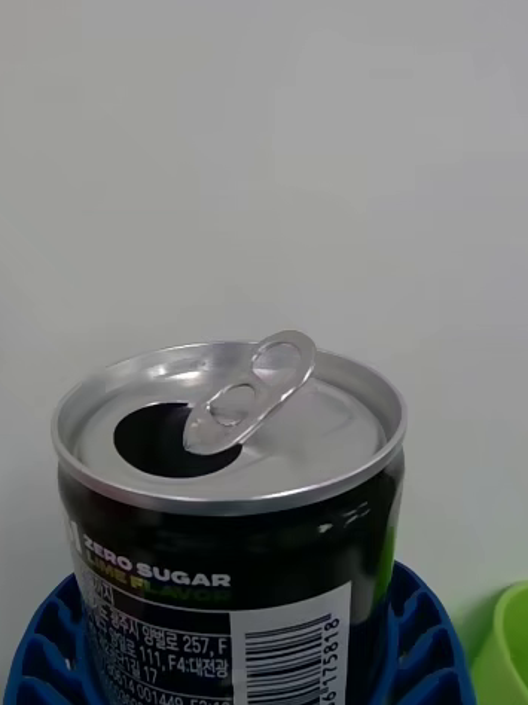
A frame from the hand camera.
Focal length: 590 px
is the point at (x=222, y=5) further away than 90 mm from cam Yes
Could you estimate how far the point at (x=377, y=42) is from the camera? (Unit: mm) 189 mm from the camera.
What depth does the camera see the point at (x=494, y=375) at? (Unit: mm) 270 mm, roughly.
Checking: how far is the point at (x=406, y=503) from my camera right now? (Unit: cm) It's roughly 28.1 cm from the lens.
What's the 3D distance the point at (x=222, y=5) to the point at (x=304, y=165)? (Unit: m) Around 0.052 m, point to point.
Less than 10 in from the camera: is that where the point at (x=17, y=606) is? Yes
